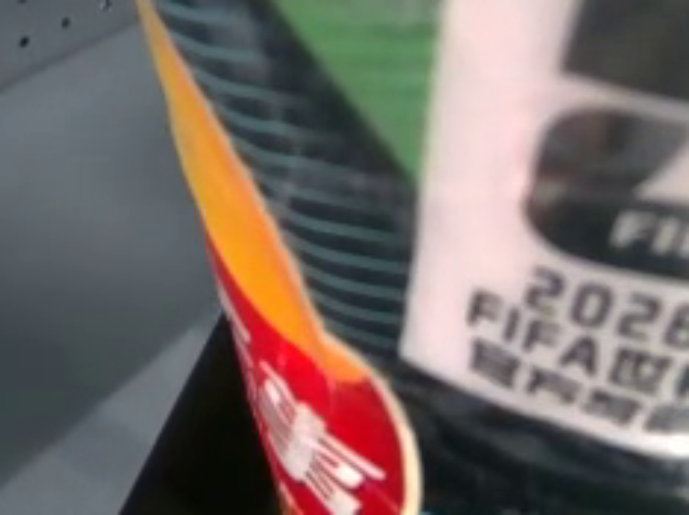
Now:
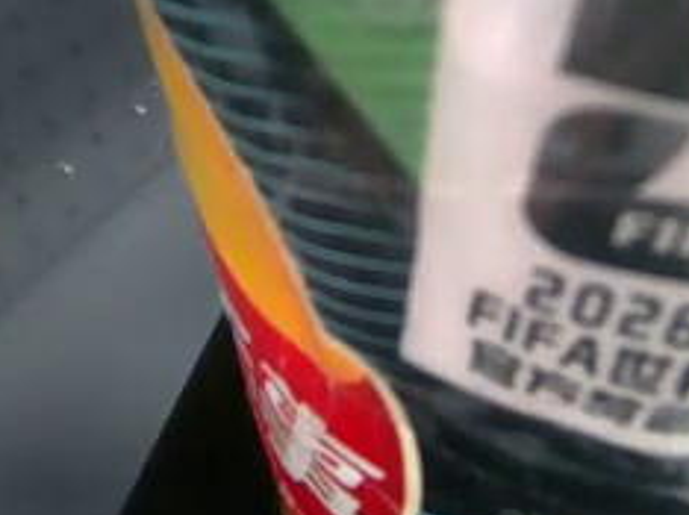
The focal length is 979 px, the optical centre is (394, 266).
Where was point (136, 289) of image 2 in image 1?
[76, 135]
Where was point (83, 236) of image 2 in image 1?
[30, 72]
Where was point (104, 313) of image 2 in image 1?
[38, 150]
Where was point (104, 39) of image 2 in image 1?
out of view
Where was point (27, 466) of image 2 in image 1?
out of view
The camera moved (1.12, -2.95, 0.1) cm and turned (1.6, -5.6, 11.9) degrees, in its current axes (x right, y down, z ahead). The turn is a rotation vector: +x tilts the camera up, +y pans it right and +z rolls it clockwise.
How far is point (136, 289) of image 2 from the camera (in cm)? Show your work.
Same point in image 1: (76, 135)
Lens distortion: small
Corrected for the turn = (76, 135) rotated by (-1.6, 5.6, -11.9) degrees = (162, 222)
Shift in y = 222 − 289 = -67 px
Pixels from centre = 222 − 266 = -44 px
Depth = (focal length × move down − pixels from centre × move ahead) ÷ shift = (979 × (-2.95) − (-44) × 0.1) ÷ (-67) = (-2888.05 − (-4.4)) ÷ (-67) = -2883.65 ÷ (-67) = 43.0 cm
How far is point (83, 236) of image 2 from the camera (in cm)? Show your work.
Same point in image 1: (30, 72)
Lens distortion: small
Corrected for the turn = (30, 72) rotated by (-1.6, 5.6, -11.9) degrees = (108, 172)
Shift in y = 172 − 236 = -64 px
Pixels from centre = 172 − 266 = -94 px
Depth = (focal length × move down − pixels from centre × move ahead) ÷ shift = (979 × (-2.95) − (-94) × 0.1) ÷ (-64) = (-2888.05 − (-9.4)) ÷ (-64) = -2878.65 ÷ (-64) = 45.0 cm
